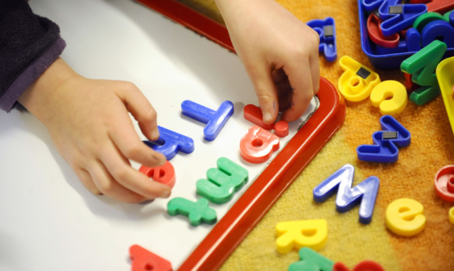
Whats the length of the yellow magnetic letter near (301,235)
I need it in inches. Just the number.
1.3
How far apart, point to point, are the yellow magnetic letter near (301,235) and the plastic toy letter near (348,192) in inches? Just the number.
1.7
Set the gripper width for the plastic toy letter near (348,192): how wide is it in inches? Just the number.
1.5
